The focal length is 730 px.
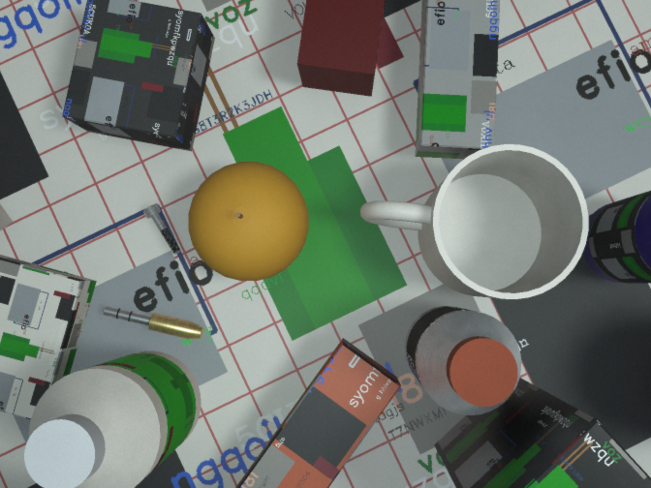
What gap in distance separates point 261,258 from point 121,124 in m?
0.111

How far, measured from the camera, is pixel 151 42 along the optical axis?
419 mm

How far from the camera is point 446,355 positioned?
33.9cm

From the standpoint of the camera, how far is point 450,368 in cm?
32.1

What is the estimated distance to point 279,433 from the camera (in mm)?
406

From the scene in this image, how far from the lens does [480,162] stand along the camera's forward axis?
395 millimetres

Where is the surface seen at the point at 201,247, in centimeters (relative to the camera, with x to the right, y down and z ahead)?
(-6.8, 0.2, 40.5)

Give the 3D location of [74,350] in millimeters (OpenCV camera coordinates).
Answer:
(-152, 65, 450)

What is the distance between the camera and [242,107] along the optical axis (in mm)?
460

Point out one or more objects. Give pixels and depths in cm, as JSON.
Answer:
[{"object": "bottle", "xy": [111, 422], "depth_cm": 33.5}, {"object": "mug", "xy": [497, 223], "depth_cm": 44.6}, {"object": "box", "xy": [139, 72], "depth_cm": 41.8}]

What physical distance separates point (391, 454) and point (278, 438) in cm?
8.0

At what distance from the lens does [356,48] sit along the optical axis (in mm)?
410

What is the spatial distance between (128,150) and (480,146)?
0.710 feet

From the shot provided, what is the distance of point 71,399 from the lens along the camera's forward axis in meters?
0.340

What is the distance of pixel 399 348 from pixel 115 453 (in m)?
0.183
